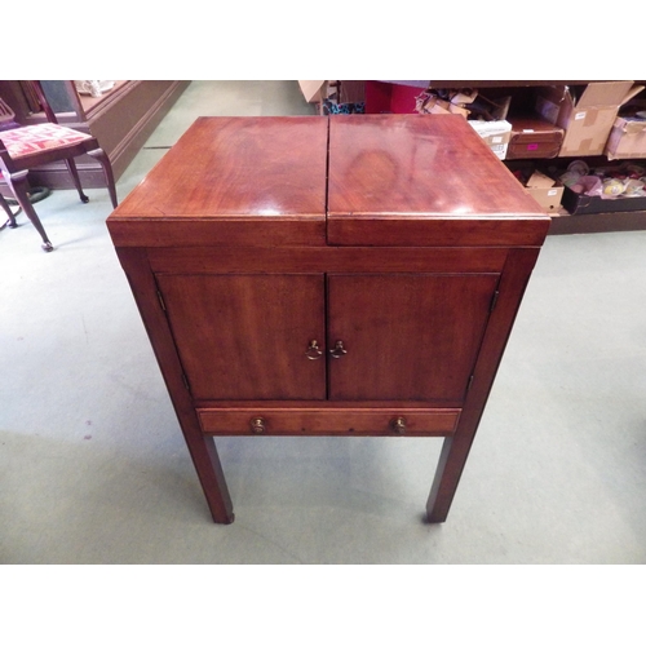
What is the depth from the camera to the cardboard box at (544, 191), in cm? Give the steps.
Opposite edges: (526, 181), (561, 205)
True size parallel to the image plane ≈ 22.1 cm
Apparent size = √((561 − 526)² + (205 − 181)²) = 42 px
Focal length ≈ 430 px
Distance from the camera = focal length × true size / apparent size = 430 × 22.1 / 42 = 226.3 cm
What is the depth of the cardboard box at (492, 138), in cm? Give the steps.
Opposite edges: (470, 120), (504, 159)
True size parallel to the image plane ≈ 23.1 cm
Apparent size = √((504 − 470)² + (159 − 120)²) = 52 px
Distance from the camera = focal length × true size / apparent size = 430 × 23.1 / 52 = 191.0 cm
